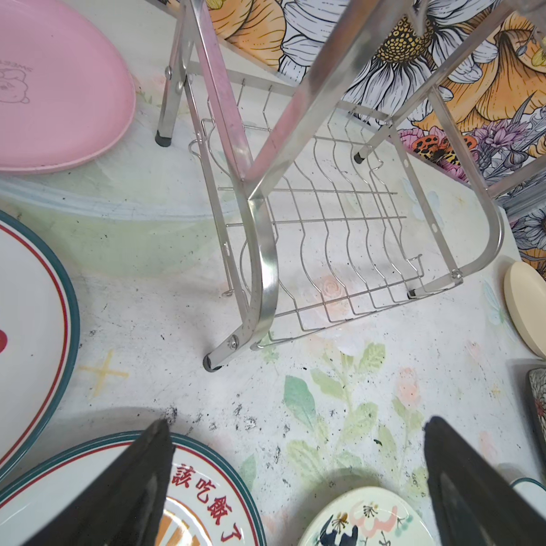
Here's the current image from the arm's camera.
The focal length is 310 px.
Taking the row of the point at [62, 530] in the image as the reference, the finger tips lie above it.
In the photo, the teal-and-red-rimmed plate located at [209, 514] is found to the left of the gripper.
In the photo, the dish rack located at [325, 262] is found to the right of the gripper.
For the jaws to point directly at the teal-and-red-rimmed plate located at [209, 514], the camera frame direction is down.
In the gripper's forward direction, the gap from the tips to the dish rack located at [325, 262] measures 0.288 m.
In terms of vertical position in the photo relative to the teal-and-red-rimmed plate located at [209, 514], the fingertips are further up.
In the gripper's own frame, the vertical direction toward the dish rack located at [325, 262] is down.
